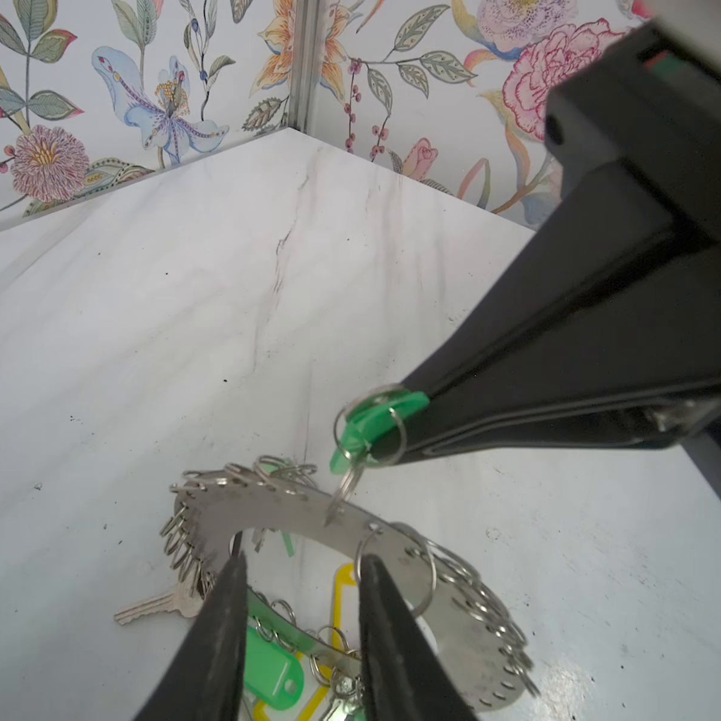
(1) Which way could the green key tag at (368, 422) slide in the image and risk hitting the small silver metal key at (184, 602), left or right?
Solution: Left
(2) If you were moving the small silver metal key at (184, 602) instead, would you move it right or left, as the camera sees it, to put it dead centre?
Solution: Right
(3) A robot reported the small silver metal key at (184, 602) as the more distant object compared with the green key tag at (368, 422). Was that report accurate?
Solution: Yes
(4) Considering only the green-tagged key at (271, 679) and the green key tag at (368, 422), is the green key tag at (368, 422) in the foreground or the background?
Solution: The foreground
